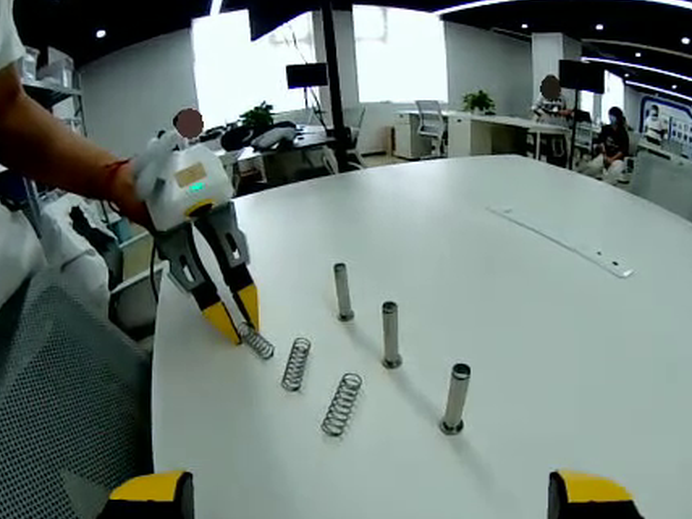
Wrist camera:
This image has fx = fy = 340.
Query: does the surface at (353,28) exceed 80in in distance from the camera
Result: Yes
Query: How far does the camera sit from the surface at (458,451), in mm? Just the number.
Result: 191
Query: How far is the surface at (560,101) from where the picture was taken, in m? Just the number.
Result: 3.351
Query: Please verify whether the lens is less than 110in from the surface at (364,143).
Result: No
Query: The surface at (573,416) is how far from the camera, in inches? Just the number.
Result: 7.7
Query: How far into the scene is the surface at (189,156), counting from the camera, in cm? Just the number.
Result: 25.1
